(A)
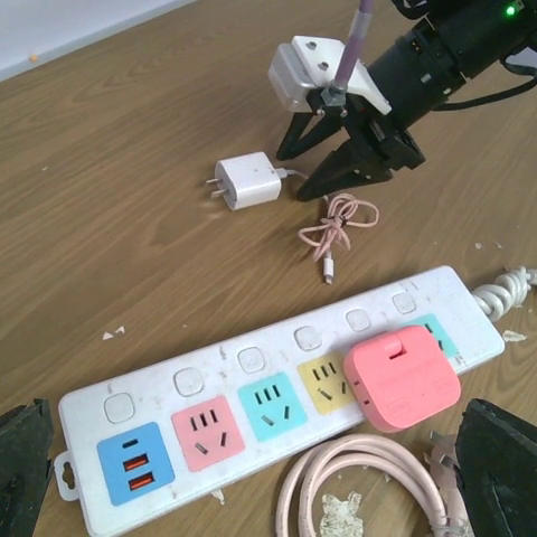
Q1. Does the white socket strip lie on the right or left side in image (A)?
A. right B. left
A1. B. left

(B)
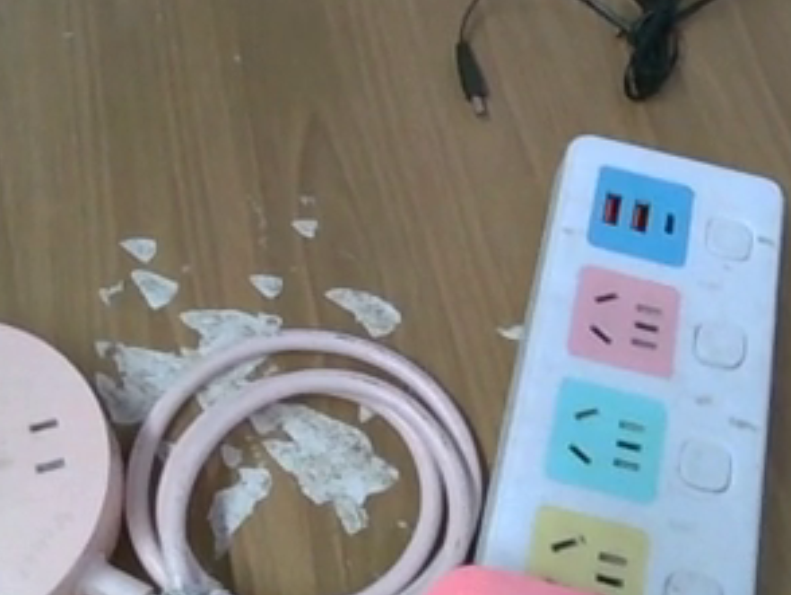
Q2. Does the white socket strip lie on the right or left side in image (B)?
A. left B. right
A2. B. right

